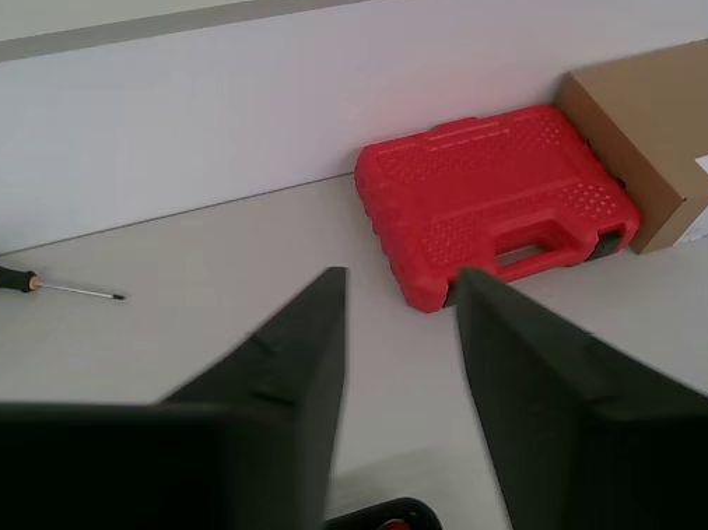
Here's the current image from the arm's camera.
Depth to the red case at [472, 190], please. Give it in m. around 0.608 m
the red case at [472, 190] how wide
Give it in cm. around 26.9 cm
